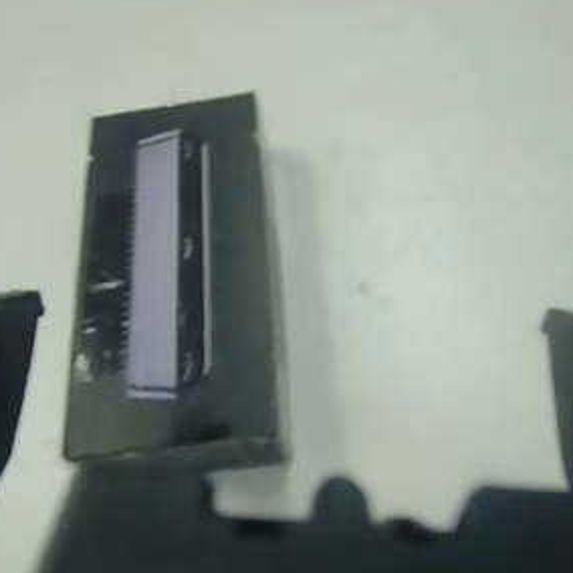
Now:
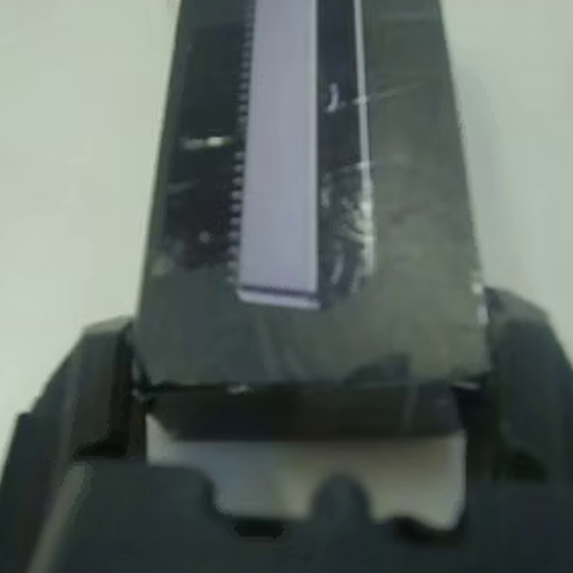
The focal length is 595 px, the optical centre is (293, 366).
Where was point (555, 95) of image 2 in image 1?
[478, 159]
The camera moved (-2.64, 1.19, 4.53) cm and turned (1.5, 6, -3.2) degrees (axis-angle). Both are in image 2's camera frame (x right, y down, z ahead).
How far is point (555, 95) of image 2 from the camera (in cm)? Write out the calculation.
Same point in image 1: (478, 159)
Lens distortion: small
With the camera's turn undone = (478, 159) rotated by (-1.5, -6, 3.2) degrees = (421, 190)
Parallax in x = 421 - 555 = -134 px
Pixels from centre = 421 - 293 = 128 px
Depth = (focal length * move right - pixels from centre * move ahead) / parallax = (595 * (-2.64) - 128 * 4.53) / (-134) = (-1570.8 - 579.84) / (-134) = -2150.64 / (-134) = 16.0 cm
